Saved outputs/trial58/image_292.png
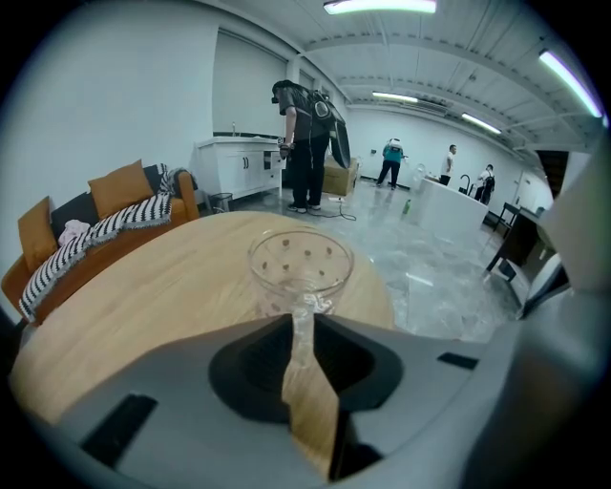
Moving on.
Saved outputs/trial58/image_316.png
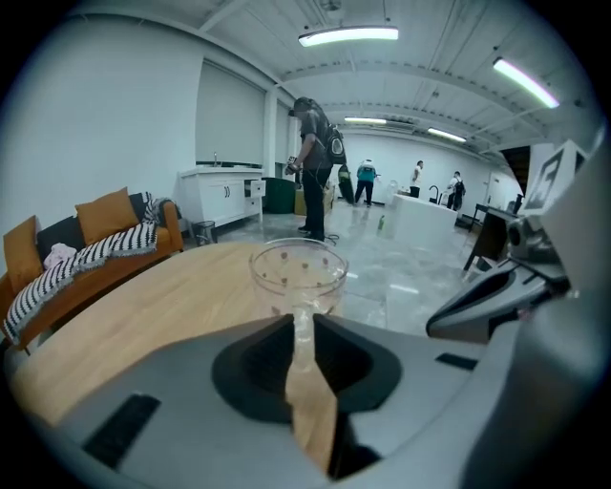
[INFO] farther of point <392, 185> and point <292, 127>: point <392, 185>
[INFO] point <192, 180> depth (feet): 4
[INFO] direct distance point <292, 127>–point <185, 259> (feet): 13
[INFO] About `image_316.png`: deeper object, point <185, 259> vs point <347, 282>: point <347, 282>
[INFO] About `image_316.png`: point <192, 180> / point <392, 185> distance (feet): 18
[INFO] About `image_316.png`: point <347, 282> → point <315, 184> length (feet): 3
